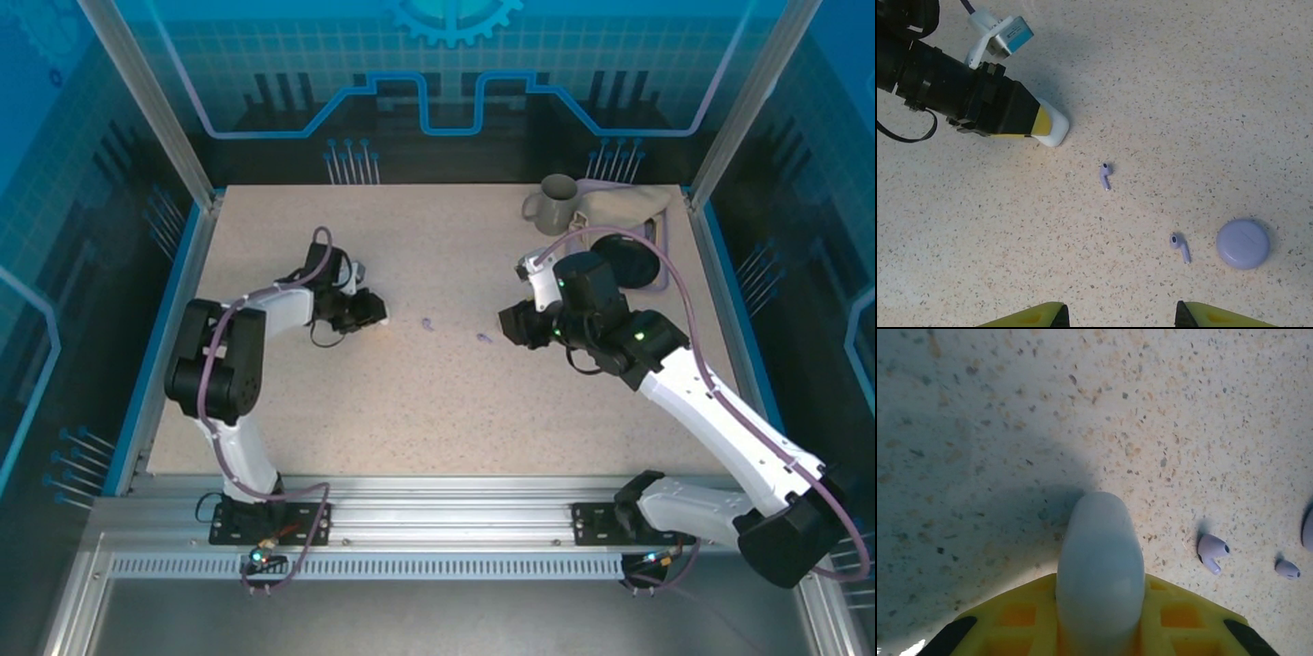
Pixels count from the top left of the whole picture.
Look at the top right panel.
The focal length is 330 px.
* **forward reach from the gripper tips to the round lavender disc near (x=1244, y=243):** 18.9 cm.
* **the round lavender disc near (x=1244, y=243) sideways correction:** Right 11.7 cm.
